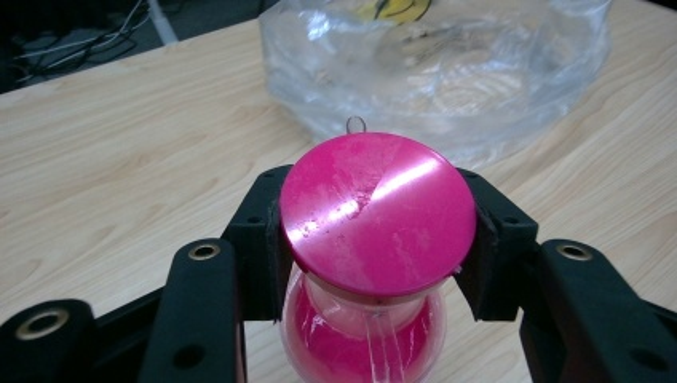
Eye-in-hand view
Seen from the camera, the surface at (195, 16) lies at a depth of 1844 mm.
The range from the camera to the surface at (219, 173) is 293 mm.
The real-world distance between the surface at (219, 173) and the surface at (18, 217) is approximately 154 mm.
How much farther the surface at (82, 120) is than the surface at (18, 217) from the camera: 72 mm.
